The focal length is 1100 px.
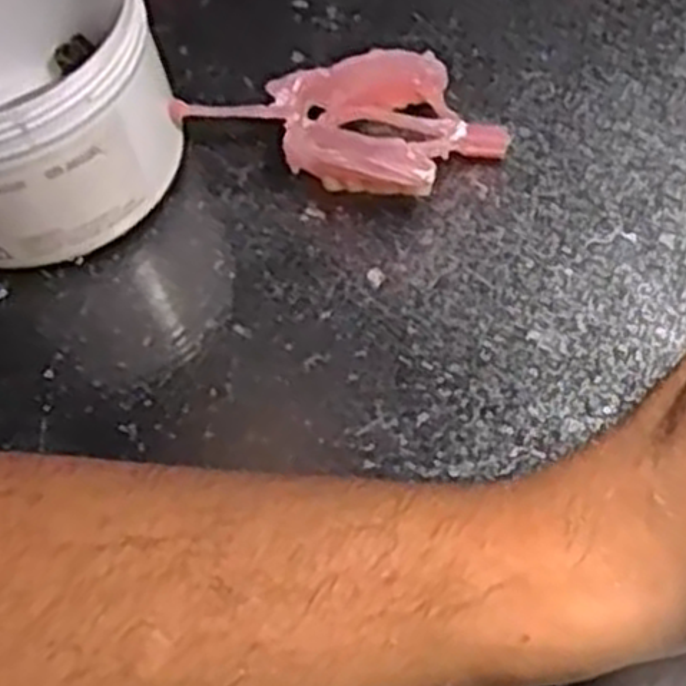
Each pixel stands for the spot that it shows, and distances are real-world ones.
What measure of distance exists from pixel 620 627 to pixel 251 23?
27.0 centimetres

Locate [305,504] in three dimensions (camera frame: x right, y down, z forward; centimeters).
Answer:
(-0.7, 3.3, 22.4)

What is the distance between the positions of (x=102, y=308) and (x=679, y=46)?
20.7 centimetres

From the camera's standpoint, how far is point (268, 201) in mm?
353

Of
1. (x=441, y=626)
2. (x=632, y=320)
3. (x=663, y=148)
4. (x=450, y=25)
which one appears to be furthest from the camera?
(x=450, y=25)

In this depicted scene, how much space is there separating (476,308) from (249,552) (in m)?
0.12

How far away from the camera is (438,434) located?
0.30 meters

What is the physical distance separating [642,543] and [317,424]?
0.12 metres

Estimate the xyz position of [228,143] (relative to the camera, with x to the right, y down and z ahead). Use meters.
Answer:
(-0.036, -0.064, 0.368)

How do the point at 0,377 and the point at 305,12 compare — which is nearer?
the point at 0,377

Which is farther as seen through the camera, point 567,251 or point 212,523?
point 567,251

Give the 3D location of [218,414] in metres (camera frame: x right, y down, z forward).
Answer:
(-0.034, 0.020, 0.310)

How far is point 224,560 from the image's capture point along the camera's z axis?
0.22m

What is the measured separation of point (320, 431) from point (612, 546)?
109mm

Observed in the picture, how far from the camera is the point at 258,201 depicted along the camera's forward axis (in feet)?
1.16

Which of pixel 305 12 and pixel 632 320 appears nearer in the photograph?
pixel 632 320

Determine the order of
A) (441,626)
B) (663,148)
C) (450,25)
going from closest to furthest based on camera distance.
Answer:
(441,626)
(663,148)
(450,25)

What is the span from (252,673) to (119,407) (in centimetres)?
12.1

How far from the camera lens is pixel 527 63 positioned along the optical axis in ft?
1.23

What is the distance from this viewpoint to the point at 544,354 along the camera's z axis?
1.000 feet

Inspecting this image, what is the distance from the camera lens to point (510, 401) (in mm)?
298

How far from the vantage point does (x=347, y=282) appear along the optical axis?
1.079 ft

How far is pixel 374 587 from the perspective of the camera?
0.21 m
